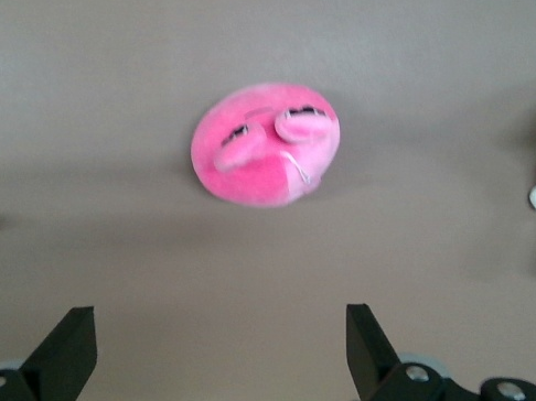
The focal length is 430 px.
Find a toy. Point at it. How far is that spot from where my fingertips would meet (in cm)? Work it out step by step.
Where the fingertips would meet: at (221, 312), depth ≈ 16.4 cm
Toy: at (258, 154), depth ≈ 49.8 cm
Forward = object depth - fingertip depth = 49.8 - 16.4 = 33.4 cm
Right of the fingertips ≈ 2.1 cm
Down from the fingertips ≈ -6.2 cm
Straight-line distance = √(forward² + right² + down²) = √(33.4² + 2.1² + (-6.2)²) = 34.0 cm
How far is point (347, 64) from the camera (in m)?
0.600
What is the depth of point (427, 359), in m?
0.654
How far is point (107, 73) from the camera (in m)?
0.609
